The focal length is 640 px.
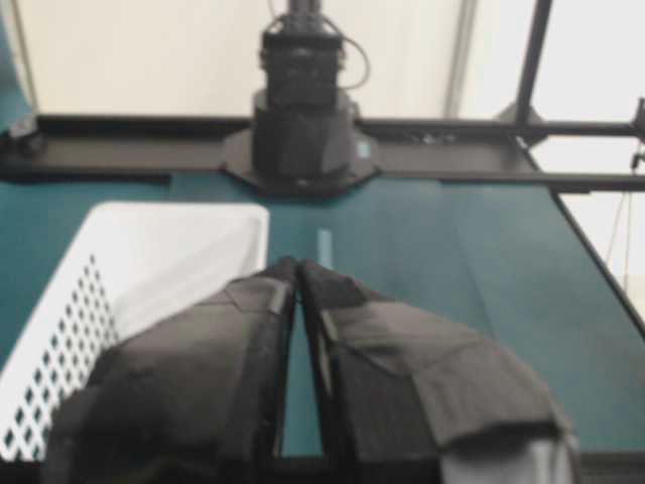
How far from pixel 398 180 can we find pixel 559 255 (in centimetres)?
22.6

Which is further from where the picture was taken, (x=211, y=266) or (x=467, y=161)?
(x=467, y=161)

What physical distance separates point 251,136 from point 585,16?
952 mm

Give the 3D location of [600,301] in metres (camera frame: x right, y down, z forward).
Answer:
(0.280, 0.062, 0.618)

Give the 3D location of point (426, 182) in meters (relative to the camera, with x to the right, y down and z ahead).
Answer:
(0.149, -0.072, 0.823)

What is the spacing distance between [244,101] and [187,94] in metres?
0.138

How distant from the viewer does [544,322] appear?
59.1 centimetres

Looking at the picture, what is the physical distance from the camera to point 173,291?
1.797 ft

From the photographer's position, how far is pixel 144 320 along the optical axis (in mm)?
554

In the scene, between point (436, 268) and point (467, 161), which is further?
point (467, 161)

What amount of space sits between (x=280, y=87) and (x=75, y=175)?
28.9 cm

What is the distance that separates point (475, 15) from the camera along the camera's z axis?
1.346 meters

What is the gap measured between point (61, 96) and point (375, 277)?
1.204 m

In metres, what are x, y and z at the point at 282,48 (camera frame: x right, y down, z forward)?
(-0.031, -0.207, 0.702)

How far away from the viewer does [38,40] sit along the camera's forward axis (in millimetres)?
1495

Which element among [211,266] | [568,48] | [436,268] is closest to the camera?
[211,266]

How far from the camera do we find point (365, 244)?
69.8 cm

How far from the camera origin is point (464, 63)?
4.573 feet

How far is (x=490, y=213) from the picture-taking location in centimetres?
76.0

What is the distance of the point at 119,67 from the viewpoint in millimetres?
1520

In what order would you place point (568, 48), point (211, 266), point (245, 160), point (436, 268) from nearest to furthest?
point (211, 266) < point (436, 268) < point (245, 160) < point (568, 48)

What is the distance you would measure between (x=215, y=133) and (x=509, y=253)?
0.457m

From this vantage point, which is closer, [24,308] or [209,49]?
[24,308]
